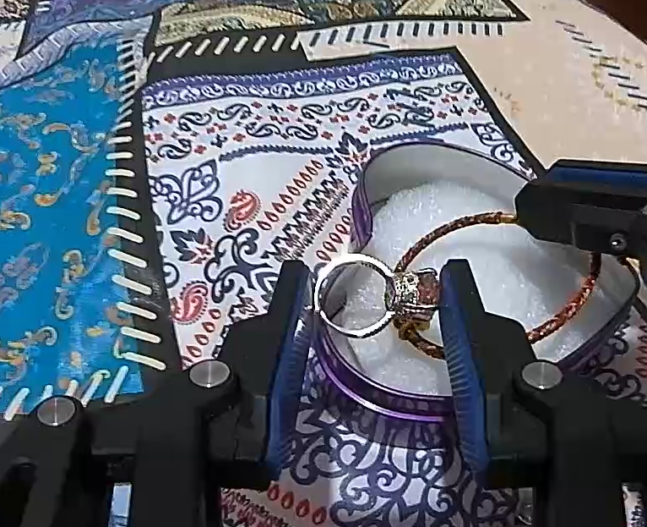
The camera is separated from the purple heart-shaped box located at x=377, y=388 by 133 millimetres.
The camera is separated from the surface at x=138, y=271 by 186 millimetres.
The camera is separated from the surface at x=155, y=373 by 167 millimetres.
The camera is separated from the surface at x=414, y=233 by 176 millimetres.
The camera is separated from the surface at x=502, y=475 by 71 millimetres.
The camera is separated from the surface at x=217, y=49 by 247 millimetres.
